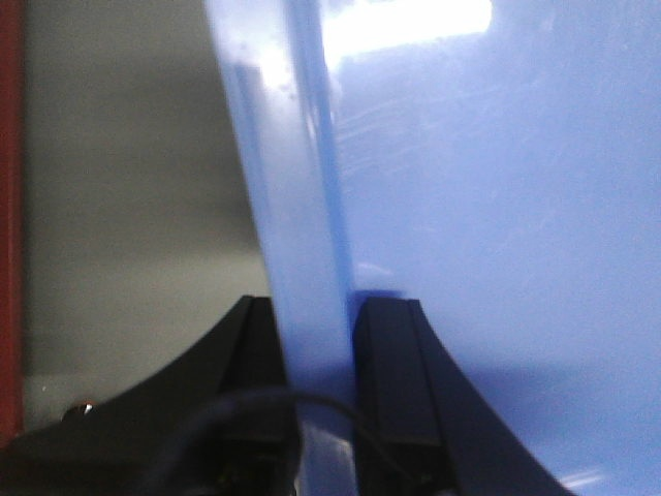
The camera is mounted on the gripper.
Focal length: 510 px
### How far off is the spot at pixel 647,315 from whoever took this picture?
150mm

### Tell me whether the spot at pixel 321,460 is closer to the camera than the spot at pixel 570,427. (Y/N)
Y

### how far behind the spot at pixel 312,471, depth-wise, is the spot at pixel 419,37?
27mm

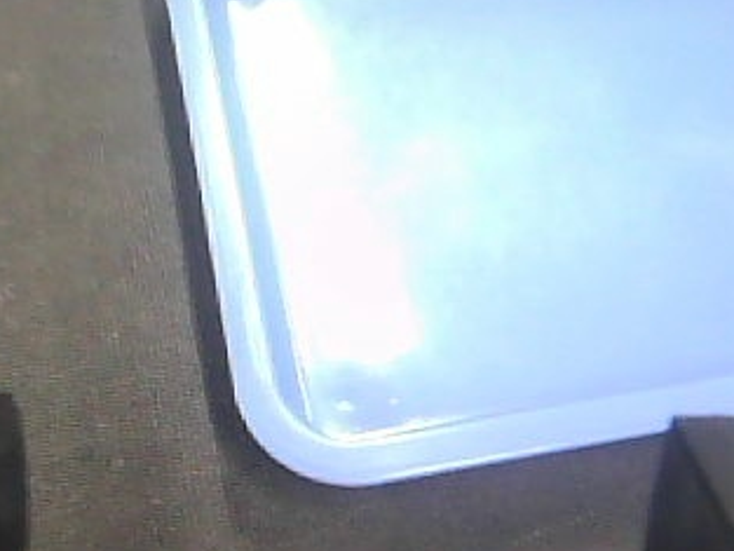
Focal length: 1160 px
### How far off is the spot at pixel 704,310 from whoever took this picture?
431mm

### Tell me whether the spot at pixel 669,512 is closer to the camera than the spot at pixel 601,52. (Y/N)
Y

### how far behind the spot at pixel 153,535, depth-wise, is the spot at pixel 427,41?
126mm

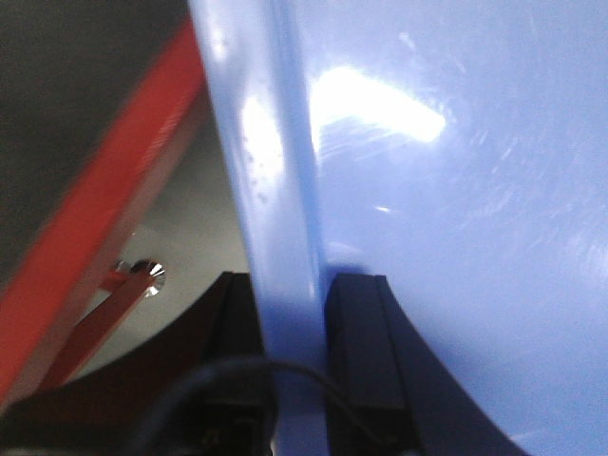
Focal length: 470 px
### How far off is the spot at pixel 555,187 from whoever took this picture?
125mm

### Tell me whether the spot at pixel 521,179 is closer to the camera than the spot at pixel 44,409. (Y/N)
N

